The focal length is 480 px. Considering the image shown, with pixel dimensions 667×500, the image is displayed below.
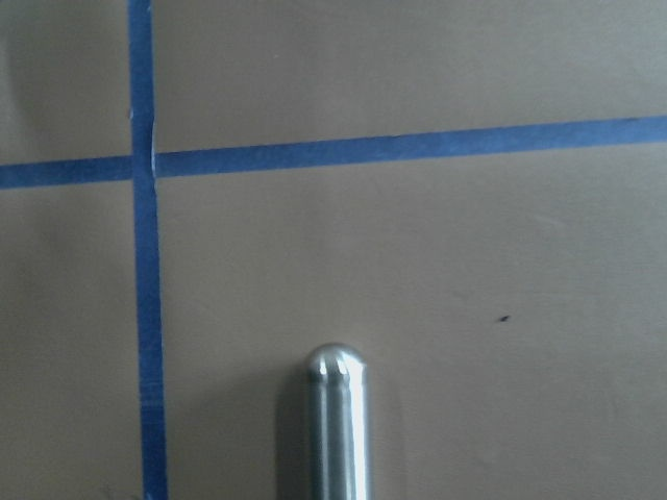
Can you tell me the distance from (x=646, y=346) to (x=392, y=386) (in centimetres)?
9.4

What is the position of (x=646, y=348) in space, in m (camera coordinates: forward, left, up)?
(0.177, -0.115, -0.035)

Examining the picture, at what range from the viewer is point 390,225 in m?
0.185

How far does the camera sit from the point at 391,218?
185 millimetres

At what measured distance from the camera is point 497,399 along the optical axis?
7.08 inches

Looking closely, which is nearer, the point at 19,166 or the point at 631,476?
the point at 631,476

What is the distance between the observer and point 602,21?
0.182 metres

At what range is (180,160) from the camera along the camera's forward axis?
0.192 metres

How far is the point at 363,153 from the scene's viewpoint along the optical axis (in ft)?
0.614

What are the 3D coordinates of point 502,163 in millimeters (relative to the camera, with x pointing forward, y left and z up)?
(183, -64, 34)

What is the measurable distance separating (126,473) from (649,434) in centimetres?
19.8

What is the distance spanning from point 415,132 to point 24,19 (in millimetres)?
168

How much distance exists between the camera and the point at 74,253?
19.4 cm

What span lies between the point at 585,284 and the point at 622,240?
2.2 centimetres

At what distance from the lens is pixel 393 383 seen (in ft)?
0.597

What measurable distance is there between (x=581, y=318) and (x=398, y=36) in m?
0.127

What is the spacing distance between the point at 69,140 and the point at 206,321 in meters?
0.093

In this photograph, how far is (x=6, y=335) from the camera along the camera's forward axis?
0.637ft

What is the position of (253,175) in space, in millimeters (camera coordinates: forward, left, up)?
(190, 31, 30)
